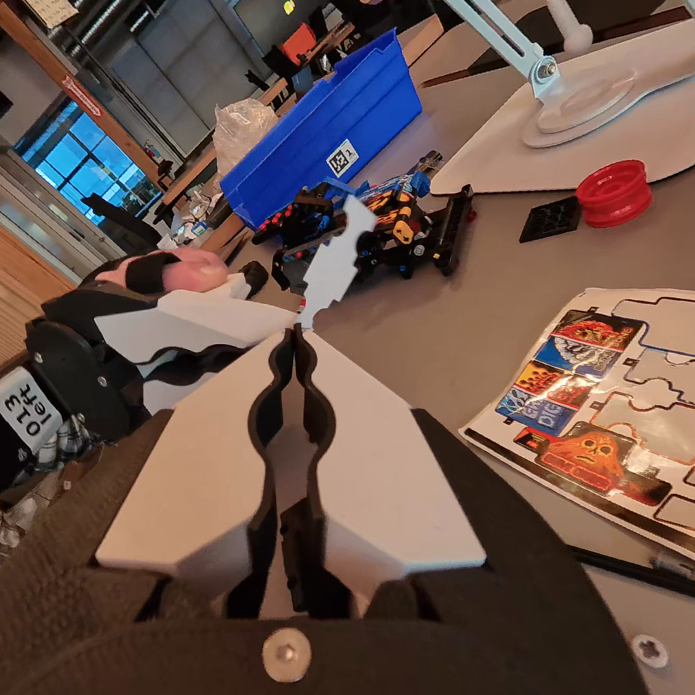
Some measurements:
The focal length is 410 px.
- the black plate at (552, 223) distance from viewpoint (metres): 0.286
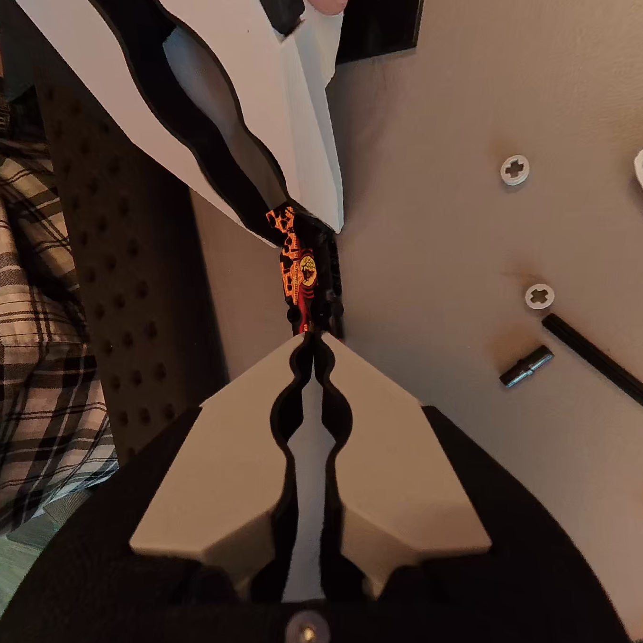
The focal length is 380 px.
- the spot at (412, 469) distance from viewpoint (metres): 0.075
